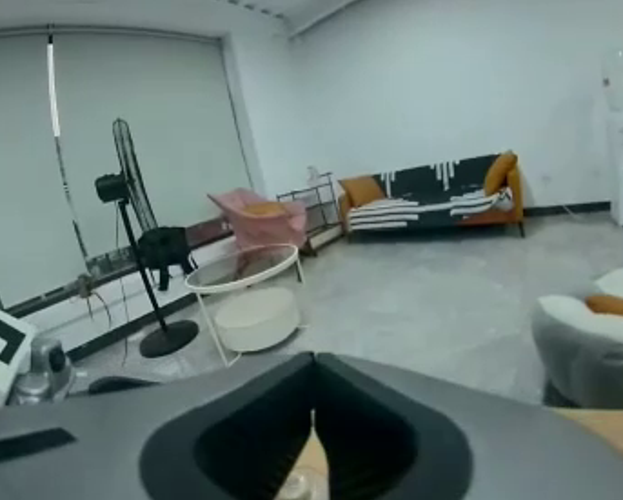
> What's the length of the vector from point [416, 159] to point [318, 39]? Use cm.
around 200cm
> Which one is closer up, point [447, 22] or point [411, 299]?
point [411, 299]
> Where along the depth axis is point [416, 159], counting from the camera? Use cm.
around 278cm
